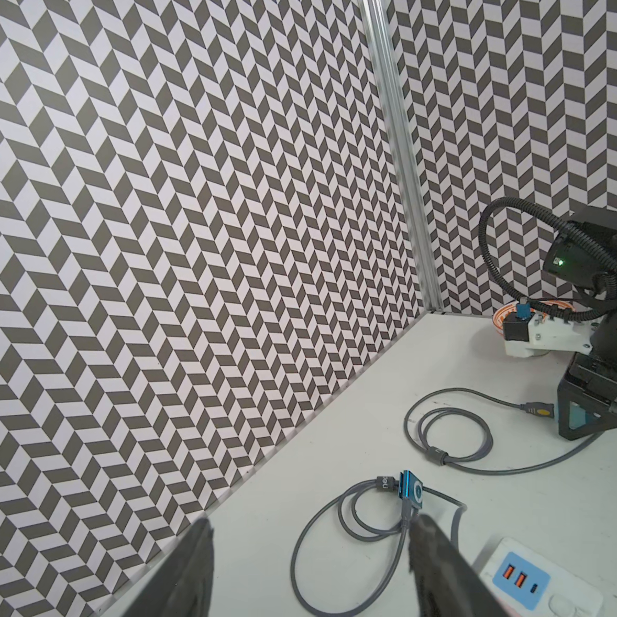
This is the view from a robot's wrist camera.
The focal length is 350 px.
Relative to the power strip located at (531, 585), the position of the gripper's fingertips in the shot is higher.
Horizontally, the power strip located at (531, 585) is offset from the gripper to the right.
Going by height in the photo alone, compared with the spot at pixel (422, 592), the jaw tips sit higher.
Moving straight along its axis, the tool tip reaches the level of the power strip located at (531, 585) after 0.118 m.
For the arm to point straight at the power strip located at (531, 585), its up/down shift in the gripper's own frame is 0.241 m down.
